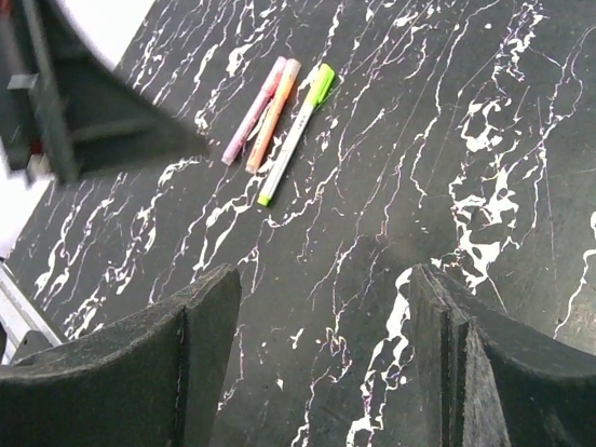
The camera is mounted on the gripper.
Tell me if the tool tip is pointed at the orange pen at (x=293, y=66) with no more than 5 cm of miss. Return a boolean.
false
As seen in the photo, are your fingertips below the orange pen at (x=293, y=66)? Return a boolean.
true
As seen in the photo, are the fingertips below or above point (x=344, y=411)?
above
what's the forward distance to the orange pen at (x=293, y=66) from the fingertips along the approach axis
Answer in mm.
322 mm
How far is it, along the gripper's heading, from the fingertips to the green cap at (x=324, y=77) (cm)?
28.9 cm
